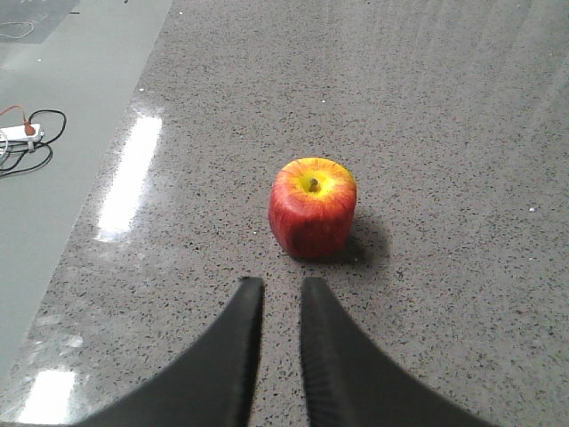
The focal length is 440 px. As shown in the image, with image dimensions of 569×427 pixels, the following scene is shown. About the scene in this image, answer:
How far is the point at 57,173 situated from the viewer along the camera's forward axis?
1630 millimetres

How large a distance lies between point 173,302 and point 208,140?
0.606ft

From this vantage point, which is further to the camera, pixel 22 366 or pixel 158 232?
pixel 158 232

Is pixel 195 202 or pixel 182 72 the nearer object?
pixel 195 202

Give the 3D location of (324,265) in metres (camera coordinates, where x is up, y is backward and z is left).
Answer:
(-0.051, -0.339, -0.032)

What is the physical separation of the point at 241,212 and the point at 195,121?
141 mm

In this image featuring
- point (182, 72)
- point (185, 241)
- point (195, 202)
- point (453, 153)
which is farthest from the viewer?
point (182, 72)

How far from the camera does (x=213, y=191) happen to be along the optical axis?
39.2 cm

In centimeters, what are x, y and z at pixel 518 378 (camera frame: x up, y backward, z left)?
(-11.4, -28.3, -15.0)

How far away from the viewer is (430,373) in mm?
283

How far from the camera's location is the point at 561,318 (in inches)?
12.35

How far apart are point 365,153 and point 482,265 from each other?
0.498 ft

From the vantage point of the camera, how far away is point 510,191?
0.402 meters

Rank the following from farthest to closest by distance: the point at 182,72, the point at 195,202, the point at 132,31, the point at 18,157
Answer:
the point at 132,31 → the point at 18,157 → the point at 182,72 → the point at 195,202

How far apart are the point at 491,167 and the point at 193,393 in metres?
0.421

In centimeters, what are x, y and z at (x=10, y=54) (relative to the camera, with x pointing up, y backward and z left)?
(73.3, -221.9, 137.3)

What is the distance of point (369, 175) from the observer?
16.24 inches

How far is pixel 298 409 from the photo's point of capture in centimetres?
26.6

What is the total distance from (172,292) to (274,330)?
0.080m

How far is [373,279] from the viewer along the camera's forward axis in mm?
332

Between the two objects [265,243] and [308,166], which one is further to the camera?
[265,243]

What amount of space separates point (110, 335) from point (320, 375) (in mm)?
255

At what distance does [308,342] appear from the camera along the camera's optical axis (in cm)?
9.3
